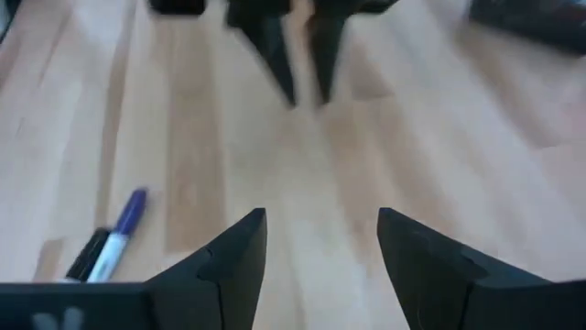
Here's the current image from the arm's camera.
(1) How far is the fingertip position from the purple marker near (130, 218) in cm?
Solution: 16.9
